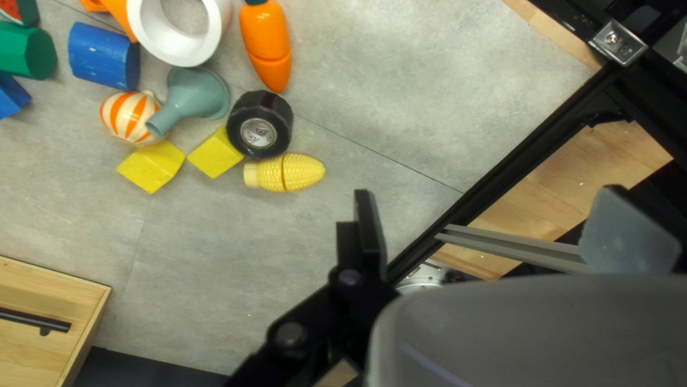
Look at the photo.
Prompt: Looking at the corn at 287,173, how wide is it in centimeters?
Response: 3.7

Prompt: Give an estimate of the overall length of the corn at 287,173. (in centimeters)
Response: 8.1

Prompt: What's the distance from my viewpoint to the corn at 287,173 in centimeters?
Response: 36.7

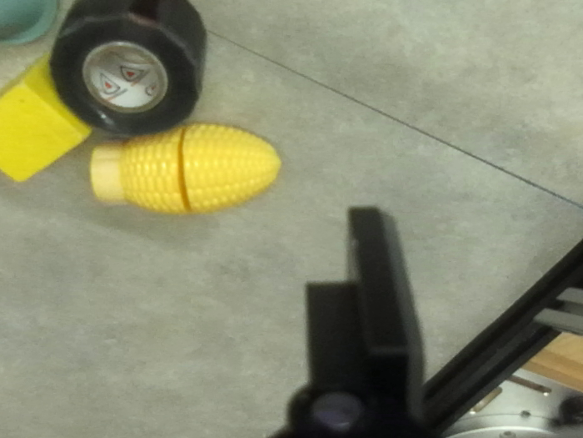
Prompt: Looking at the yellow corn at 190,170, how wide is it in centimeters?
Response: 3.7

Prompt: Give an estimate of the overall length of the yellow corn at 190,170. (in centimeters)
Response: 7.9

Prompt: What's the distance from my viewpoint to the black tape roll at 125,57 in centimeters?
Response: 32.9

